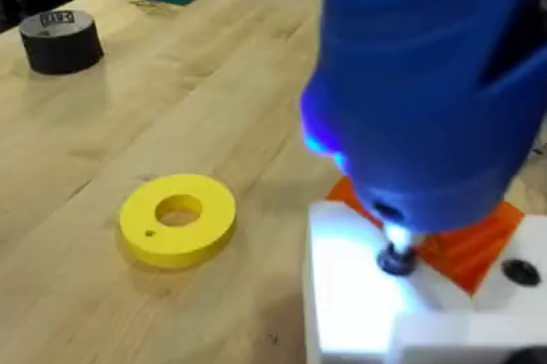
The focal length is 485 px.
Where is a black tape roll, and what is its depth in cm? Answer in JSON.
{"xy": [61, 39], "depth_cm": 56.8}
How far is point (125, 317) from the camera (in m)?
0.322
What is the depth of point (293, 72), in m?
0.607
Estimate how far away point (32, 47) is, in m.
0.572
